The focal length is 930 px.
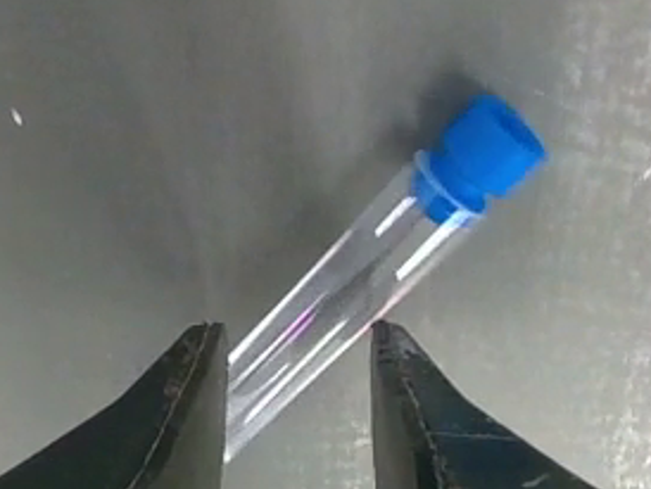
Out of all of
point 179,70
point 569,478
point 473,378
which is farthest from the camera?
point 473,378

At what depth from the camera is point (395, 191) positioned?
0.141 meters

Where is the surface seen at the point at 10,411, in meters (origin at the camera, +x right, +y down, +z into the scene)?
(-0.058, 0.031, 0.169)

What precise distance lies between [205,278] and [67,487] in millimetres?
70

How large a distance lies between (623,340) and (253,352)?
0.062 m

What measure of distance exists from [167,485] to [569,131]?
80 mm

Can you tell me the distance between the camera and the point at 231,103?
0.438ft

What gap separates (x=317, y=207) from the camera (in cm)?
14.3

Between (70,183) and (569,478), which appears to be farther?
(70,183)

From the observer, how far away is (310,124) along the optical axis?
13.5 centimetres

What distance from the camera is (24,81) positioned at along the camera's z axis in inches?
5.19

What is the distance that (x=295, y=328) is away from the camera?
15.6cm

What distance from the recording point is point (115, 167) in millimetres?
140

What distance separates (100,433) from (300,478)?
86mm

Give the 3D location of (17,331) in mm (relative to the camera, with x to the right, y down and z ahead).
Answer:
(-53, 15, 158)

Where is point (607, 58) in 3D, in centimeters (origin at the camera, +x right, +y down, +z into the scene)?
(3.9, -2.6, 12.9)

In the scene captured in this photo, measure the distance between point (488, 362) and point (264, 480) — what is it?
5.0 centimetres

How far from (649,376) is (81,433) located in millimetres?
103

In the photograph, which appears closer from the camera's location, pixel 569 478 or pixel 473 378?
pixel 569 478

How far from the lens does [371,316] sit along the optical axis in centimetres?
15.5

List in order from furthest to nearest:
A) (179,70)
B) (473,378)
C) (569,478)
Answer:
(473,378)
(179,70)
(569,478)

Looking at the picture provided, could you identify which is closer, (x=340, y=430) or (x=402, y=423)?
(x=402, y=423)

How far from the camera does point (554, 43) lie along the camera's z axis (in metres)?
0.128
